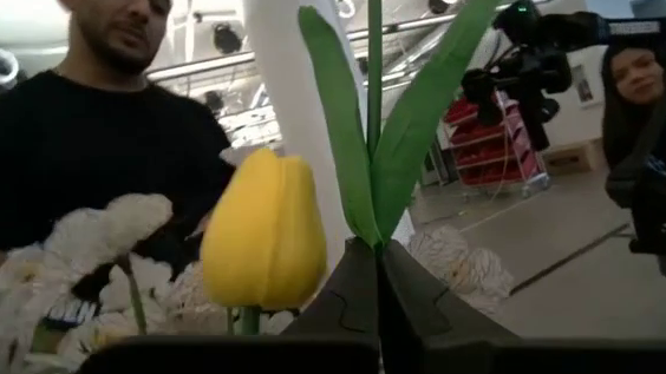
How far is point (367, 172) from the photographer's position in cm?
10.9

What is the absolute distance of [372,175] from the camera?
111mm

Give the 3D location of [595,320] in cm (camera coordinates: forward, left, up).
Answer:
(191.7, -134.1, -68.2)

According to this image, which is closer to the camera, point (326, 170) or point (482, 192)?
point (326, 170)

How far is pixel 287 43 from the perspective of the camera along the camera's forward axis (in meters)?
2.707

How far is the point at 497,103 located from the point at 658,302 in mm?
1921

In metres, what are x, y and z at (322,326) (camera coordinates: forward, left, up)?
(0.061, 0.002, -0.022)

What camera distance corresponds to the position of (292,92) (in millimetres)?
2753

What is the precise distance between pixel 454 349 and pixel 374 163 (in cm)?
6.8

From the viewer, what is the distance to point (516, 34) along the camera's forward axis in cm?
65.2

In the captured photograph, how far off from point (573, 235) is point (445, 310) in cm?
365.7

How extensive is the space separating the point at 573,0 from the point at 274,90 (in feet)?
13.335

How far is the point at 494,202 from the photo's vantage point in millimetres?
4838

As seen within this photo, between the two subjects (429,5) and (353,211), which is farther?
(429,5)

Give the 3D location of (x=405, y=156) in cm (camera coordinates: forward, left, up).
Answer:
(11.2, -2.1, 0.9)

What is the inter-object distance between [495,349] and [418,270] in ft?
0.140

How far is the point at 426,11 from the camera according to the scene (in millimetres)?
4778

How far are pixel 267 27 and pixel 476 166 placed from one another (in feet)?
11.728

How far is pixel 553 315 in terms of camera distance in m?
2.108

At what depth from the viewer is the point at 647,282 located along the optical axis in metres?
2.074

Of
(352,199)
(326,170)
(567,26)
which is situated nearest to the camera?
(352,199)

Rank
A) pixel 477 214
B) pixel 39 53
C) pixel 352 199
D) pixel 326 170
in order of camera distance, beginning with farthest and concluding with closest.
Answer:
pixel 477 214 → pixel 39 53 → pixel 326 170 → pixel 352 199

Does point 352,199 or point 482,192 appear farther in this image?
point 482,192
